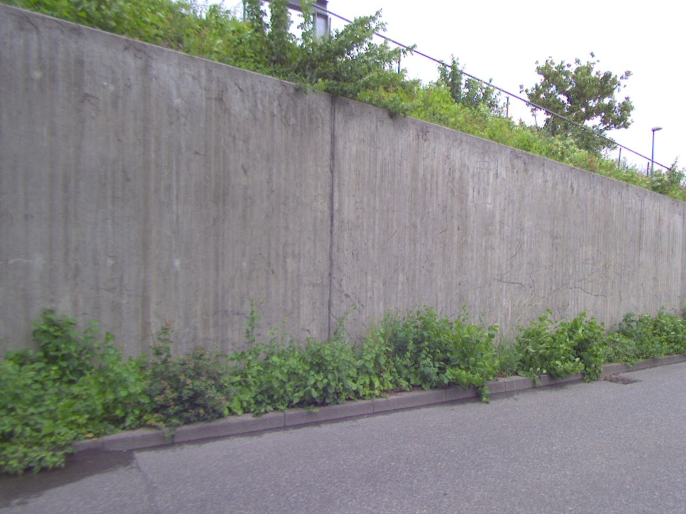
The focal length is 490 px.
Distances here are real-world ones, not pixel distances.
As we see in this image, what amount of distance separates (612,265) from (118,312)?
364 inches

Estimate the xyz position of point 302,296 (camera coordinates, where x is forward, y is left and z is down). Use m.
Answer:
(6.48, 0.51, 0.50)

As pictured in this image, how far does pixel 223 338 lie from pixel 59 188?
2.26m

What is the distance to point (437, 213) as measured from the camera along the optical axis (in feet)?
24.7

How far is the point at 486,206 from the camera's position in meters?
8.02

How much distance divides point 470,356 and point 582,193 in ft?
16.5

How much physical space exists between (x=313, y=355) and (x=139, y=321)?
1.98 m

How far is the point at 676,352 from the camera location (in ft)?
27.9

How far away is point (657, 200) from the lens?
10.9m

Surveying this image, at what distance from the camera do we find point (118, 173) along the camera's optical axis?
558cm

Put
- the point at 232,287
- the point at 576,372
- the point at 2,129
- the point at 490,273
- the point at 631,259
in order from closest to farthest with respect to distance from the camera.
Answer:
the point at 2,129
the point at 232,287
the point at 576,372
the point at 490,273
the point at 631,259

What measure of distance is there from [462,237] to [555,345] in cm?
217

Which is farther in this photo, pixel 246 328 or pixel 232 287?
pixel 232 287

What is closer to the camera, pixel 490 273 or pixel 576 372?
pixel 576 372

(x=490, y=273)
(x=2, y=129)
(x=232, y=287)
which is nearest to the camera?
(x=2, y=129)

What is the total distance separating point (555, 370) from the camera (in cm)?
651

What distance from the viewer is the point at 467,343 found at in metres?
6.33

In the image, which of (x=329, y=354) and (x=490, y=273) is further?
(x=490, y=273)

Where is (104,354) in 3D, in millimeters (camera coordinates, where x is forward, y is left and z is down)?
(4554, 2062, 828)

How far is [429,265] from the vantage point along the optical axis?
7.49 meters

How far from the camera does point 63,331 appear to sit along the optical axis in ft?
17.1

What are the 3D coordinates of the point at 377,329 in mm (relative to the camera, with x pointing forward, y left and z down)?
(5541, -400, 784)

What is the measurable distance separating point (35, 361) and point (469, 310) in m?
5.75
